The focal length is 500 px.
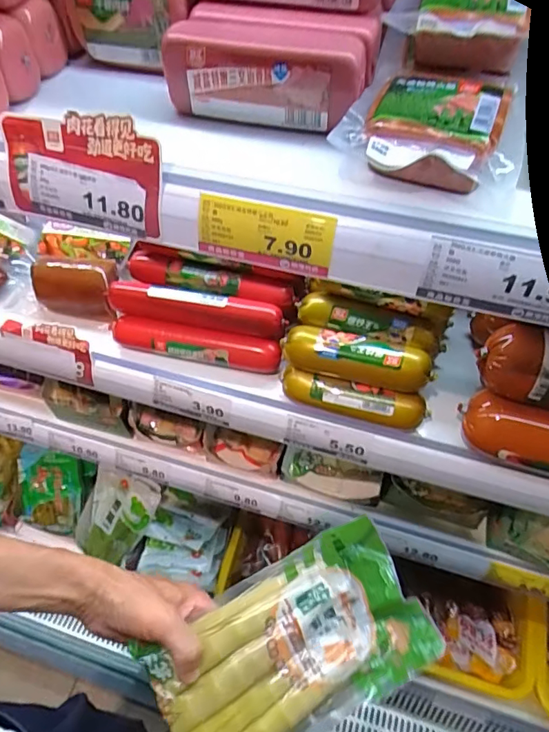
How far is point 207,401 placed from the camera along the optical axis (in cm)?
53.3

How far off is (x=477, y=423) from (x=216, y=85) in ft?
1.127

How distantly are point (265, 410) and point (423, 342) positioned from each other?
0.169m

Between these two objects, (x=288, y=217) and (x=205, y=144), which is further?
(x=205, y=144)

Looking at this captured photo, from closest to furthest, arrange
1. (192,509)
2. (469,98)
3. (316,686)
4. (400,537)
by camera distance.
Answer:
(469,98) → (316,686) → (400,537) → (192,509)

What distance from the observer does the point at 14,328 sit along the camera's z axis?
0.561 m

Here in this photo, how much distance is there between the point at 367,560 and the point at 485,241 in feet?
0.943

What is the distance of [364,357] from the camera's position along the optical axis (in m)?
0.455

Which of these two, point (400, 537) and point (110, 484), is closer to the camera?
point (400, 537)

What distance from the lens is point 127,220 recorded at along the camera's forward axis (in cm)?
34.6

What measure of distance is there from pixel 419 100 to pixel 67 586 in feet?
1.472

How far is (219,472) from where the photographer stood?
0.726 m

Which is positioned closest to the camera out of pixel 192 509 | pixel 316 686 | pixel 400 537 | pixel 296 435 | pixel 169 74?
pixel 169 74

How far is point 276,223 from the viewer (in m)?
0.318

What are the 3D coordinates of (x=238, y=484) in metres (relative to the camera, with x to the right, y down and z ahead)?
(-0.052, 0.171, 0.723)

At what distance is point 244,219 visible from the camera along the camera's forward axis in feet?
1.061

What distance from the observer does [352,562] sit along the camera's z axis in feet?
1.450

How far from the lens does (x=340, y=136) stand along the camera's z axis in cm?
29.7

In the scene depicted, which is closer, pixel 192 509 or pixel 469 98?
pixel 469 98

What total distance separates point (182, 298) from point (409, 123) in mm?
292

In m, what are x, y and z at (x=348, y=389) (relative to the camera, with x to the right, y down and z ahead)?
(0.070, 0.022, 0.477)

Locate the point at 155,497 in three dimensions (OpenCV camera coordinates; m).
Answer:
(-0.210, 0.233, 0.890)

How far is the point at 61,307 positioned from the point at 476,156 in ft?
1.522
